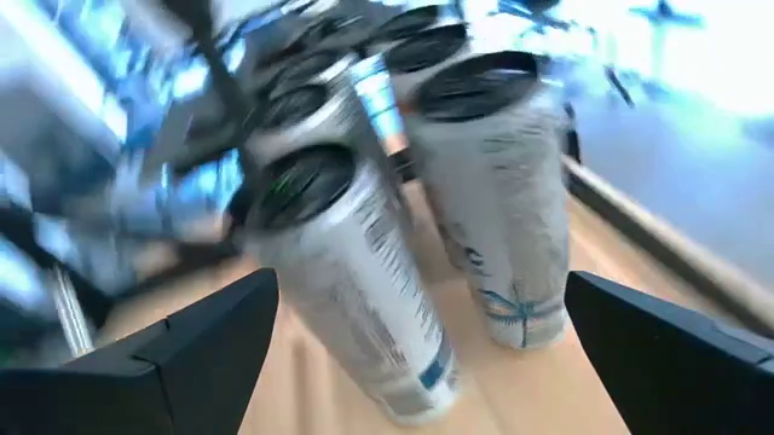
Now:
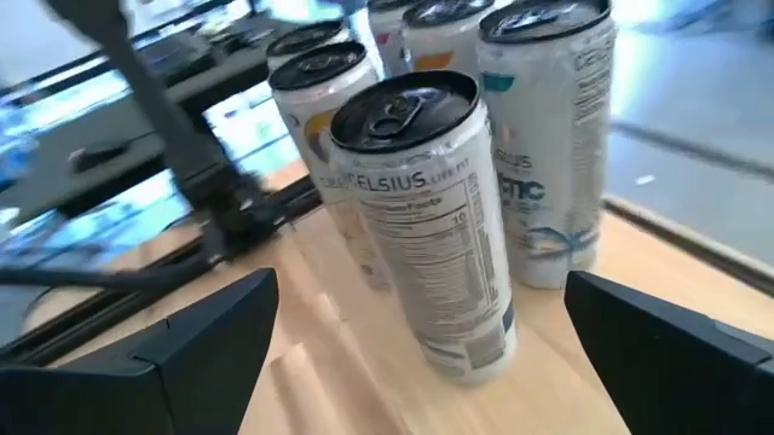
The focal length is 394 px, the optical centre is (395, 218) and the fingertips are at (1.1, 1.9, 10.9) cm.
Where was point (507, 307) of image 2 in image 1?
[427, 367]
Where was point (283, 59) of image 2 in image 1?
[279, 90]
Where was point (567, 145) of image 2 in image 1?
[498, 220]
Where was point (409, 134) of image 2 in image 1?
[293, 209]
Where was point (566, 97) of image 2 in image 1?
[487, 176]
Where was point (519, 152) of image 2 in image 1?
[454, 219]
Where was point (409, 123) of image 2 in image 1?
[298, 197]
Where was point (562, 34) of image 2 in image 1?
[475, 116]
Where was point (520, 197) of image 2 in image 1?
[467, 260]
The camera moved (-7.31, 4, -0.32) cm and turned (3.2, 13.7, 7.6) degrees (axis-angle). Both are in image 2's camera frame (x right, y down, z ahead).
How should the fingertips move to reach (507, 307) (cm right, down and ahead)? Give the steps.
Match in image 1: (427, 367)
Lens distortion: small
Without the rotation = (427, 367) rotated by (-3.2, -13.7, -7.6) degrees = (354, 394)
Disparity in x = 354 - 507 = -153 px
Pixels from centre = 354 - 395 = -41 px
Depth = (focal length × move right - pixels from centre × move ahead) / disparity = (394 × (-7.31) - (-41) × (-0.32)) / (-153) = (-2880.14 - 13.12) / (-153) = -2893.26 / (-153) = 18.9 cm
Right of the camera = (x - centre x) × depth / focal length = (507 - 395) × 18.9 / 394 = 5.4 cm
Down from the camera = (y - centre y) × depth / focal length = (307 - 218) × 18.9 / 394 = 4.3 cm
From the fingertips = (right, down, depth) - fingertips = (5.4, 4.3, 18.9) - (1.1, 1.9, 10.9) = (4.3, 2.4, 8.0) cm
Is that point where the fingertips would close? no
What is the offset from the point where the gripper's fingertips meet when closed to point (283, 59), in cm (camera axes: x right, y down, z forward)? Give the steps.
Match in image 1: (279, 90)
Lens distortion: small
Without the rotation = (279, 90) rotated by (-3.2, -13.7, -7.6) degrees = (153, 126)
Disparity in x = 153 - 283 = -130 px
Pixels from centre = 153 - 395 = -242 px
Depth = (focal length × move right - pixels from centre × move ahead) / disparity = (394 × (-7.31) - (-242) × (-0.32)) / (-130) = (-2880.14 - 77.44) / (-130) = -2957.58 / (-130) = 22.8 cm
Right of the camera = (x - centre x) × depth / focal length = (283 - 395) × 22.8 / 394 = -6.5 cm
Down from the camera = (y - centre y) × depth / focal length = (59 - 218) × 22.8 / 394 = -9.2 cm
From the fingertips = (right, down, depth) - fingertips = (-6.5, -9.2, 22.8) - (1.1, 1.9, 10.9) = (-7.6, -11.1, 11.9) cm
Is that point where the fingertips would close? no
